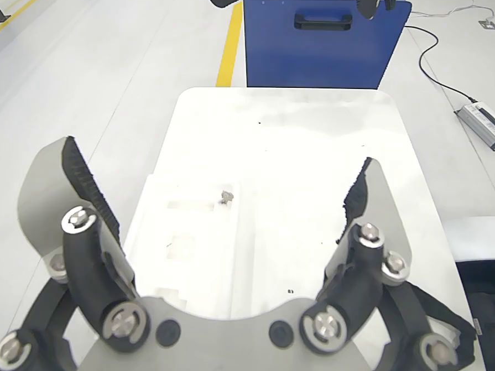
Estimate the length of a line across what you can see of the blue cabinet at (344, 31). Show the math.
Physical size ≈ 40.2 cm
Endpoints: (244, 30), (401, 32)
Size in pixels = √((401 − 244)² + (32 − 30)²) = 157 px
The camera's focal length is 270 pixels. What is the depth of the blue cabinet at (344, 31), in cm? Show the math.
Distance = focal length × physical size ÷ size in pixels = 270 × 40.2 ÷ 157 = 69.1 cm
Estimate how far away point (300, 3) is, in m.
0.64
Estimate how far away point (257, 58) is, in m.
0.78
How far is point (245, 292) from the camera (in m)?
0.45
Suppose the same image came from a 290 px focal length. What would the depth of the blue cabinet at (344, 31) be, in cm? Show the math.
Distance = focal length × physical size ÷ size in pixels = 290 × 40.2 ÷ 157 = 74.3 cm
